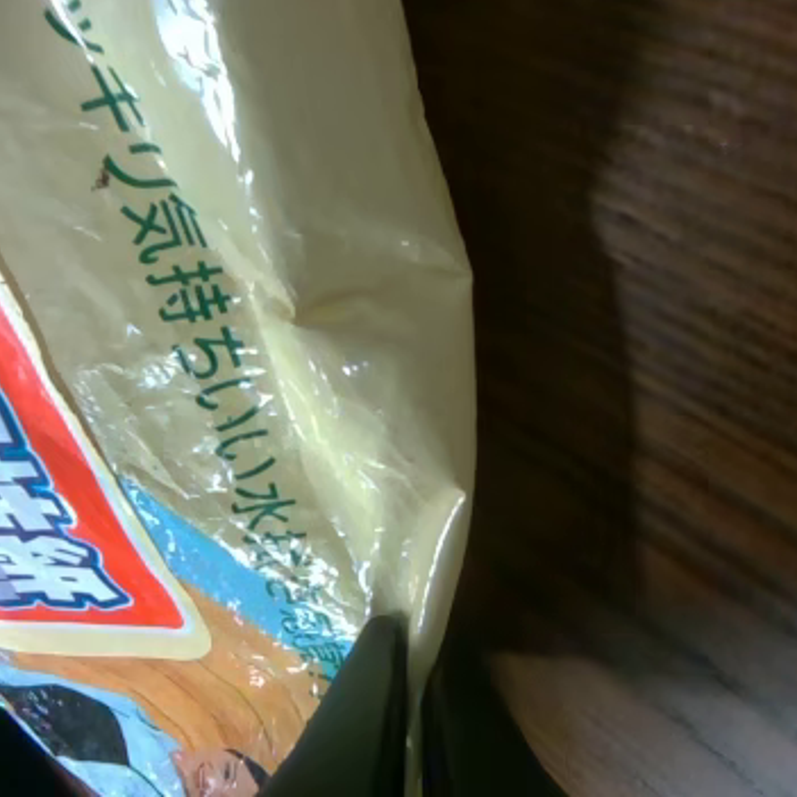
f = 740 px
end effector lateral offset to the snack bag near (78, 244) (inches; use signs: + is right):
-1.2
